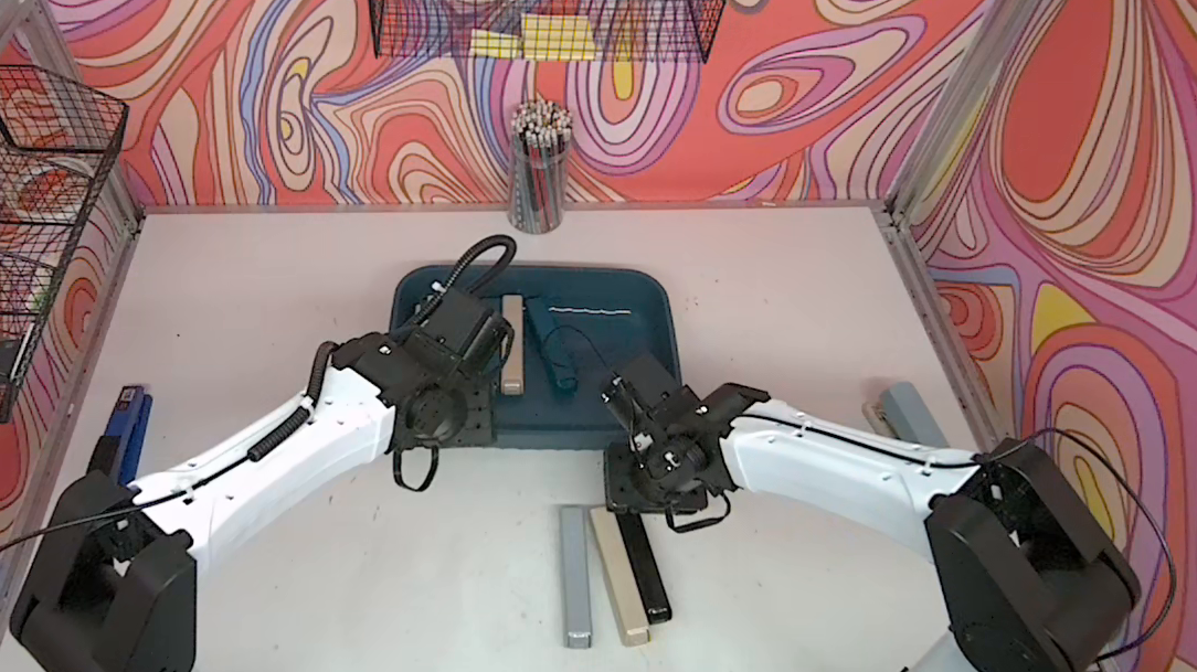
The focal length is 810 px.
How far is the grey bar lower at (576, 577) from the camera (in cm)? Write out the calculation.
Endpoints: (574, 504), (577, 650)
Actual size: about 14.7 cm
Size in the image = sqrt((577 - 574)^2 + (650 - 504)^2) = 146 px
Depth = focal length * actual size / size in the image = 810 * 14.7 / 146 = 81.6 cm
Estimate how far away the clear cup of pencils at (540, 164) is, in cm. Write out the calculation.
Endpoints: (540, 94), (540, 234)
Actual size: about 20.6 cm
Size in the image = 234 - 94 = 140 px
Depth = focal length * actual size / size in the image = 810 * 20.6 / 140 = 119.2 cm
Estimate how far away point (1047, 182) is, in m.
0.937
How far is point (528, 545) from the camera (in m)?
0.898
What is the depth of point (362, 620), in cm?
85.8
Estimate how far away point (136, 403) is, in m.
0.972
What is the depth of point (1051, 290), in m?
0.941
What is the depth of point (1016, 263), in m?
1.007
